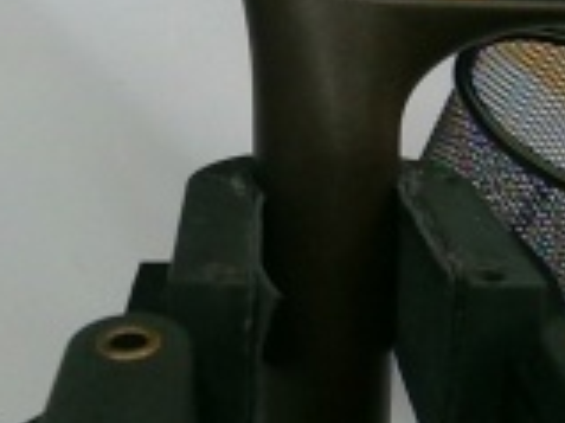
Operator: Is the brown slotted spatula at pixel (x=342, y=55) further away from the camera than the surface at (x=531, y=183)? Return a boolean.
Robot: False
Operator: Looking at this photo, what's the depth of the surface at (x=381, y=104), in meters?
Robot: 0.080 meters
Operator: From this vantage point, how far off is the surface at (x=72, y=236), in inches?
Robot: 11.3 inches
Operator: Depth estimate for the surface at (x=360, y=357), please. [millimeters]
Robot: 85 millimeters
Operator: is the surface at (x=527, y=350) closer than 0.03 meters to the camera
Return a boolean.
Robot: False
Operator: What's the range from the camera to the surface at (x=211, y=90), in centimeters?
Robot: 36.9 centimeters
